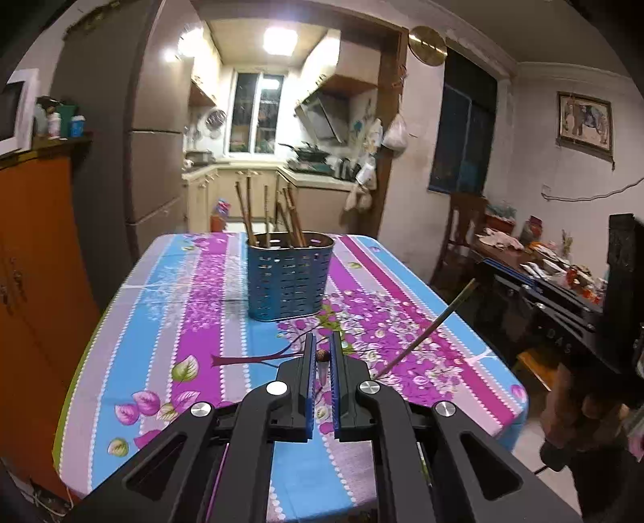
Does the holder measure less than 5.5 cm from side to side? Format: JSON
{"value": false}
Range to the holder? (in centimetres) Format: JSON
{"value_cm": 40.8}
depth of the table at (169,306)
(in centimetres) Format: JSON
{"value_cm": 42.2}
